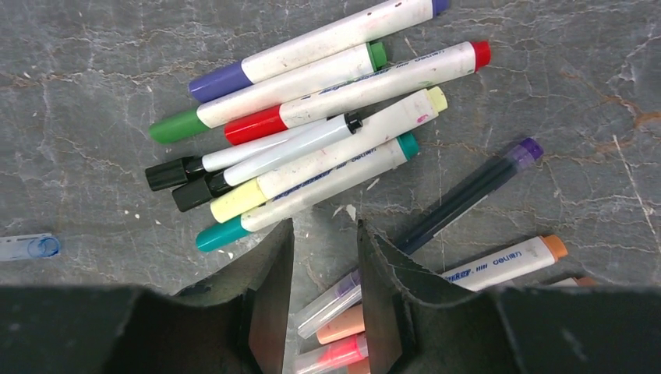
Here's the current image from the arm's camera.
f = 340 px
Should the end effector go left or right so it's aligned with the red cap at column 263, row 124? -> left
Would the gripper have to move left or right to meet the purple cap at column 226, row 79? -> left
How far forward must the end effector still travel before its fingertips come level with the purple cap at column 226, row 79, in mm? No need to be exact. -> 58 mm
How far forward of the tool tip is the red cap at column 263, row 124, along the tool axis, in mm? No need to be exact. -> 40 mm
